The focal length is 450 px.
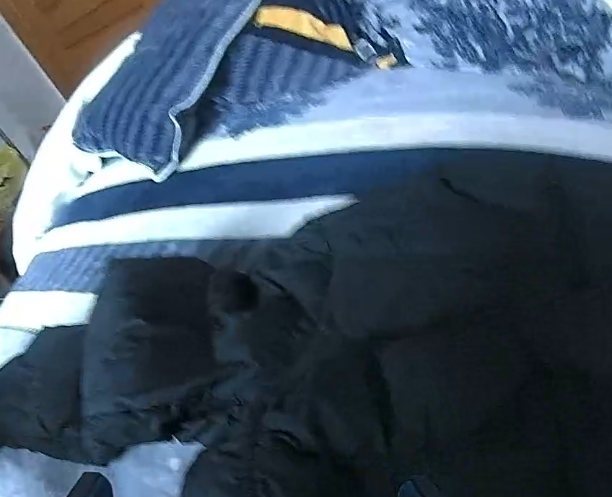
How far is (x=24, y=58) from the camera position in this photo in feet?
6.342

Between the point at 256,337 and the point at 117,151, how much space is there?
58.7cm

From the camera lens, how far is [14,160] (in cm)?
133.3

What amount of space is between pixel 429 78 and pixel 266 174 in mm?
314

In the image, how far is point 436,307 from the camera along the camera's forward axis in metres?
0.301

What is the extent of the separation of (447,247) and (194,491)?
258mm

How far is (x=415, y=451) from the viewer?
0.220 meters

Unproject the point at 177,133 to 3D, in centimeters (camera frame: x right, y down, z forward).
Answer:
(-20.2, -19.7, 69.9)

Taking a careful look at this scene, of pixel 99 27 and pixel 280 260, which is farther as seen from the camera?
pixel 99 27

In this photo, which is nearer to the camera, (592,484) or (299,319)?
(592,484)

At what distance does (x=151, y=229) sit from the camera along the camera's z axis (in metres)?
0.593

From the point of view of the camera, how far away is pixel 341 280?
13.94 inches

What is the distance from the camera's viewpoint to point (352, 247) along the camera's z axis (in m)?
0.376

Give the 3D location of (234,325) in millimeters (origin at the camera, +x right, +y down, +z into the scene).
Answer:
(-55, 59, 337)

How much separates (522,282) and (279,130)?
0.470m

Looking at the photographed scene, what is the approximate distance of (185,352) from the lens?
314mm

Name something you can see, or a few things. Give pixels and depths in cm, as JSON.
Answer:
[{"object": "large black padded jacket", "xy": [496, 354], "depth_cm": 25.1}]

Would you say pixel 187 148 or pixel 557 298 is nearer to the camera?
pixel 557 298
